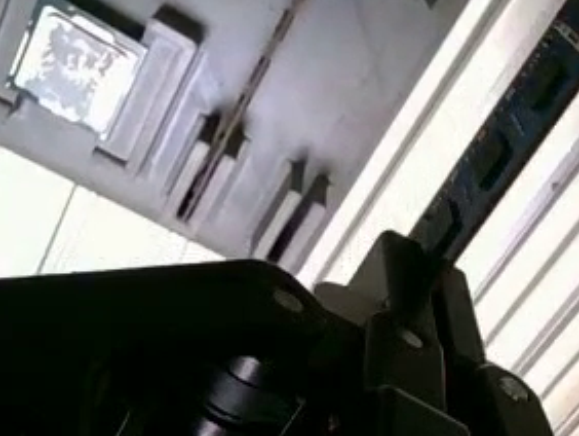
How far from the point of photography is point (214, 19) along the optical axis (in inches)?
11.42

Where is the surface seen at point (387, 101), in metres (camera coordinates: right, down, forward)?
(0.036, -0.041, 0.299)

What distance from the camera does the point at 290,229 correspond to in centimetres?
29.8

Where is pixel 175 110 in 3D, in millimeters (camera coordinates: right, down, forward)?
(-40, -37, 301)

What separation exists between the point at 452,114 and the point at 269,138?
0.07 m

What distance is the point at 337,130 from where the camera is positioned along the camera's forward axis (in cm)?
30.4

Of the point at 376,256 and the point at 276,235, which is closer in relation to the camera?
the point at 376,256

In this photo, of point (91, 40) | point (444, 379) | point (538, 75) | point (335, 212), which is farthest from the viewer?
point (335, 212)

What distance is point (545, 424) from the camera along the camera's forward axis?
0.11m

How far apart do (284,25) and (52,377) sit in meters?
0.23

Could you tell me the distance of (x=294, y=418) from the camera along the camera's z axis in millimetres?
107

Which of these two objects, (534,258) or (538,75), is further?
(534,258)

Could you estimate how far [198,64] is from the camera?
296 millimetres

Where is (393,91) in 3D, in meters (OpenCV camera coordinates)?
(0.038, -0.045, 0.298)

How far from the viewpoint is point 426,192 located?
1.042ft

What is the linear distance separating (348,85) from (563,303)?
0.429ft

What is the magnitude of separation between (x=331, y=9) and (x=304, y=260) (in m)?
0.10

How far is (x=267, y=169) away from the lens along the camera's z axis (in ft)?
1.02

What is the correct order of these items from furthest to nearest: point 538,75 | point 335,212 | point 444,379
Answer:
point 335,212, point 538,75, point 444,379

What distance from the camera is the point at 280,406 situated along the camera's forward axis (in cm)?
10.6

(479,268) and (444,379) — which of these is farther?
(479,268)

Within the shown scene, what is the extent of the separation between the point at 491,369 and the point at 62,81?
0.21 meters

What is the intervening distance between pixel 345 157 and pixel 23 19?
0.12m
